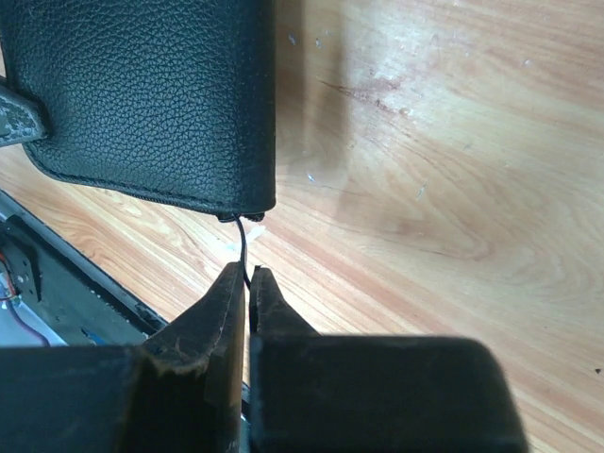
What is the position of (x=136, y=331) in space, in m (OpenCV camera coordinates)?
(-0.136, 0.087, 0.322)

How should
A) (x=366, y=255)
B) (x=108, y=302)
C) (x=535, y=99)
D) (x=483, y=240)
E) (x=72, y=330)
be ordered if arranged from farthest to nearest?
1. (x=72, y=330)
2. (x=108, y=302)
3. (x=366, y=255)
4. (x=483, y=240)
5. (x=535, y=99)

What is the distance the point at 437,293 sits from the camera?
0.537 ft

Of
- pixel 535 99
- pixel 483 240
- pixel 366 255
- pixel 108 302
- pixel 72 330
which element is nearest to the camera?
pixel 535 99

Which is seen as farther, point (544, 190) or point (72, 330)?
point (72, 330)

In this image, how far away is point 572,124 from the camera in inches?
4.69

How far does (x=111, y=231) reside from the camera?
0.911 feet

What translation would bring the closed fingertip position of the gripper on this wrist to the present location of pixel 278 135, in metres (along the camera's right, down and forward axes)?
(0.009, -0.056, 0.023)

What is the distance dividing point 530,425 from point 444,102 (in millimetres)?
130

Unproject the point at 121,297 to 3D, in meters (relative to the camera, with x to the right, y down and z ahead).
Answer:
(-0.152, 0.060, 0.329)

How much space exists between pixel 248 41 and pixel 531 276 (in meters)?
0.120

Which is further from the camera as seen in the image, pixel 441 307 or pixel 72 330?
pixel 72 330

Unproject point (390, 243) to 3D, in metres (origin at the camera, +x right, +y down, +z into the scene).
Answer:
(0.035, 0.007, 0.165)

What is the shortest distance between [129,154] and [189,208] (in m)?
0.031

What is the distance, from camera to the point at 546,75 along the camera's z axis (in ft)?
0.385

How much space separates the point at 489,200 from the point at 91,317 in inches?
13.85

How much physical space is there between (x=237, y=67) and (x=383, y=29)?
0.163ft

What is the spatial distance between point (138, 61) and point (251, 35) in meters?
0.041

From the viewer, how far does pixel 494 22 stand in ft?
0.387

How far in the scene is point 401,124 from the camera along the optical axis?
0.143 meters

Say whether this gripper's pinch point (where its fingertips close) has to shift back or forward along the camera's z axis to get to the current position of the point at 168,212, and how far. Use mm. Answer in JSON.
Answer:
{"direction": "forward", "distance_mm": 86}

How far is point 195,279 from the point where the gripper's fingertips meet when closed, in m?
0.110

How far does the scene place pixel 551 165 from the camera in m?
0.126

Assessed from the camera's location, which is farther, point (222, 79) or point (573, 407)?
point (573, 407)

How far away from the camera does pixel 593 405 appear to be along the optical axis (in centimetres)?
15.0

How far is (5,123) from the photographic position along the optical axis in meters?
0.149

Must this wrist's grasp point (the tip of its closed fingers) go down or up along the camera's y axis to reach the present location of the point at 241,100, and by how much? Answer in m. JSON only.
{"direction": "up", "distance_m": 0.057}
